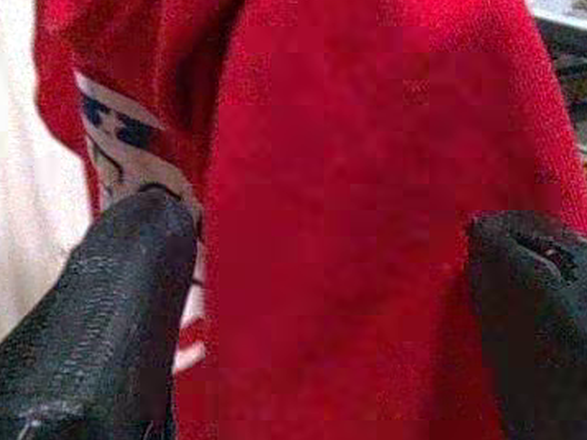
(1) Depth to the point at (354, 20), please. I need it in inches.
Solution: 3.8 inches
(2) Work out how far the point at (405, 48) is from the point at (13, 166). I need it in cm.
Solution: 69.7 centimetres
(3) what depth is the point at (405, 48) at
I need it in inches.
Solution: 3.7 inches
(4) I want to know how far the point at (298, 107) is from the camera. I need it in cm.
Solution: 10.3 centimetres
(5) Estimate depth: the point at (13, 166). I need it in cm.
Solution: 71.4 centimetres
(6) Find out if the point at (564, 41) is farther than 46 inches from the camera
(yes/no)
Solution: no
